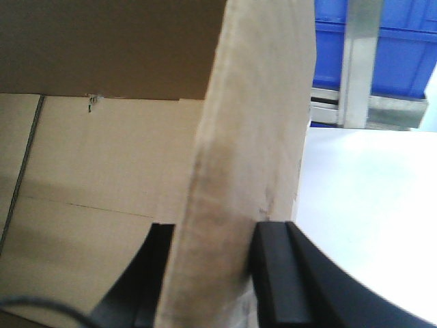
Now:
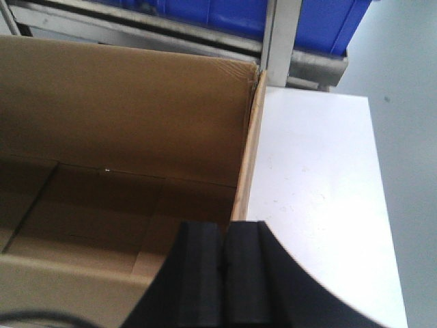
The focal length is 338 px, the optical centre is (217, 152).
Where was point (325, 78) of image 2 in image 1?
[406, 120]
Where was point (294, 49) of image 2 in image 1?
[371, 94]
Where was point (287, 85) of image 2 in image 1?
[367, 127]
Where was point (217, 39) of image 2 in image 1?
hidden
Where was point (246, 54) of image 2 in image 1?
[325, 103]
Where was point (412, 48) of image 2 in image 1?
out of view
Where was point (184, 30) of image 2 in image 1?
hidden
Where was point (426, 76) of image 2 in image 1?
out of view
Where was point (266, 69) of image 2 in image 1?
[345, 114]
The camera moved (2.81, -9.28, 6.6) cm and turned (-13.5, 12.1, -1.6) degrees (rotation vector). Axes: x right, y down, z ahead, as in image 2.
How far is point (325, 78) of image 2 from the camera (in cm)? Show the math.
In image 1: (406, 120)
Lens distortion: small
Corrected for the turn = (406, 120) rotated by (13.5, -12.1, 1.6) degrees = (329, 47)
Shift in y = 47 − 78 = -31 px
Pixels from centre = 47 − 152 = -105 px
Depth = (focal length × move down − pixels from centre × move ahead) / shift = (338 × (-9.28) − (-105) × 6.6) / (-31) = (-3136.64 − (-693)) / (-31) = -2443.64 / (-31) = 78.8 cm
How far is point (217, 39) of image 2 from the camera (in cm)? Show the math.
In image 1: hidden, so can't triangulate
Estimated depth ≈ 74.1 cm
